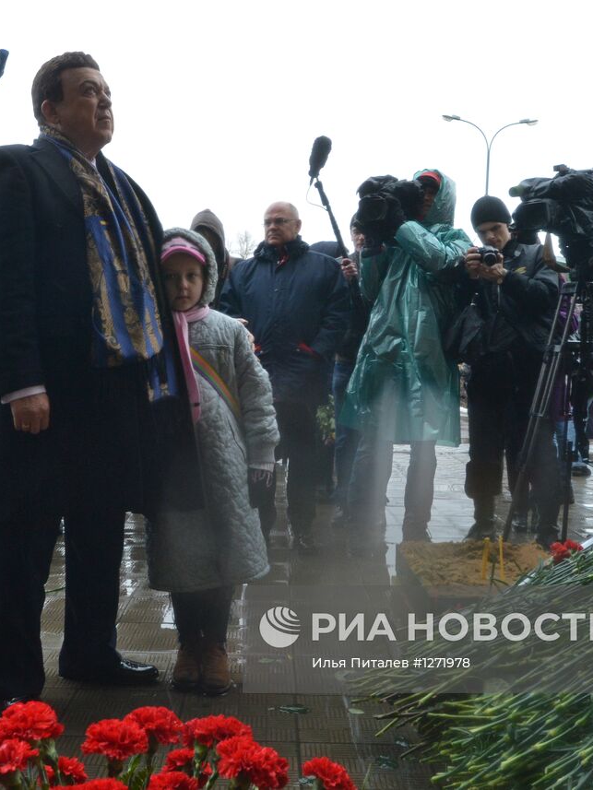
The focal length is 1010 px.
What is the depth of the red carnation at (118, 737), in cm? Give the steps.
Endpoints: (81, 745), (148, 745)
True size ~ 11.2 cm
Apparent size = 148 - 81 = 67 px
Depth = focal length * true size / apparent size = 1010 * 11.2 / 67 = 168.8 cm
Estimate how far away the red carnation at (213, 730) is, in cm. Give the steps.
Endpoints: (183, 741), (250, 728)
True size ~ 11.9 cm
Apparent size = sqrt((250 - 183)**2 + (741 - 728)**2) = 68 px
Depth = focal length * true size / apparent size = 1010 * 11.9 / 68 = 176.8 cm
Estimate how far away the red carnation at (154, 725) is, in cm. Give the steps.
Endpoints: (137, 708), (176, 743)
True size ~ 9.4 cm
Apparent size = sqrt((176 - 137)**2 + (743 - 708)**2) = 52 px
Depth = focal length * true size / apparent size = 1010 * 9.4 / 52 = 182.6 cm
